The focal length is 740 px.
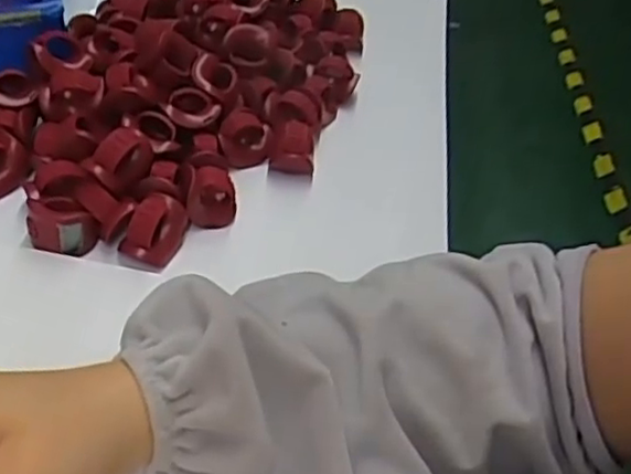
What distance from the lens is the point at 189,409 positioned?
0.919 feet

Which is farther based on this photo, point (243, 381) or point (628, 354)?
point (628, 354)

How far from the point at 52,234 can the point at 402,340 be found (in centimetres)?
20.6

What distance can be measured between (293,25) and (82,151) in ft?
0.76

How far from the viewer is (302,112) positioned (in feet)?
1.66

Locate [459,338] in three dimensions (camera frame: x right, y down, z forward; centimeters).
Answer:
(5.8, 4.2, 31.4)

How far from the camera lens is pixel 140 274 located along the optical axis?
404 mm

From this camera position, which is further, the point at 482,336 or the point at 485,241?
the point at 485,241

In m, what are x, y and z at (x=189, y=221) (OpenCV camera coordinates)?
(-0.075, -0.009, 0.430)

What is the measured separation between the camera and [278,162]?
1.577ft

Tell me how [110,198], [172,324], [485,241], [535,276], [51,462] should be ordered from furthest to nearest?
[485,241], [110,198], [535,276], [172,324], [51,462]

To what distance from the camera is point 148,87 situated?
45.4 cm

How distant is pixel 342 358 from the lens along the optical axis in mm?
298

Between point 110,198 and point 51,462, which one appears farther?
point 110,198

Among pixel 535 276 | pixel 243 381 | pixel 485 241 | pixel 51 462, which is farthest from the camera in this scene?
pixel 485 241

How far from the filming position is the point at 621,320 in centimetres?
30.9

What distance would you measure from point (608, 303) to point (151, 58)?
0.30 metres

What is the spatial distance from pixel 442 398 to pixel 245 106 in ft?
0.87

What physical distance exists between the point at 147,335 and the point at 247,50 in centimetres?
26.5

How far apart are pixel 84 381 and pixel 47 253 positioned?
0.15 m

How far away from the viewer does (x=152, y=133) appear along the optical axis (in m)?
0.45

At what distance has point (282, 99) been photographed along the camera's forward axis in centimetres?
50.5

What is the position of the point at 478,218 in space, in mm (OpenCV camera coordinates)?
(379, -44, 1817)
